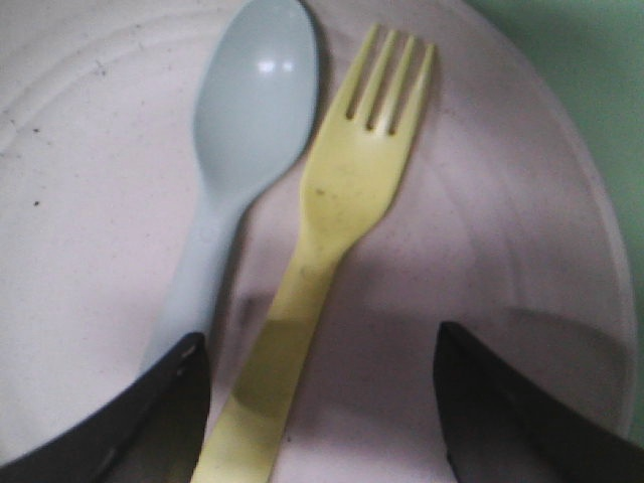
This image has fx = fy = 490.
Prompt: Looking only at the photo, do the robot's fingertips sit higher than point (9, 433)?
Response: Yes.

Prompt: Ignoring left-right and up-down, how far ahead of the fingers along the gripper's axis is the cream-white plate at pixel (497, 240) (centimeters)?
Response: Roughly 2.3 centimeters.

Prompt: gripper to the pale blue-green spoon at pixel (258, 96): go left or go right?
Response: Easy: left.

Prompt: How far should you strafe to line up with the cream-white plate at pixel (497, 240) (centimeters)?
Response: Just about 4.4 centimeters to the right.

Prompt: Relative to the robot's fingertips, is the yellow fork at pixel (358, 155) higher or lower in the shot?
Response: The yellow fork at pixel (358, 155) is higher in the shot.

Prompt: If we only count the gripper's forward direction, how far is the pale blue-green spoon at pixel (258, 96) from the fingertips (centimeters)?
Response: Roughly 3.7 centimeters.

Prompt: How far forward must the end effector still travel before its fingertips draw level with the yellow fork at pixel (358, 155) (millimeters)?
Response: It's 29 millimeters.

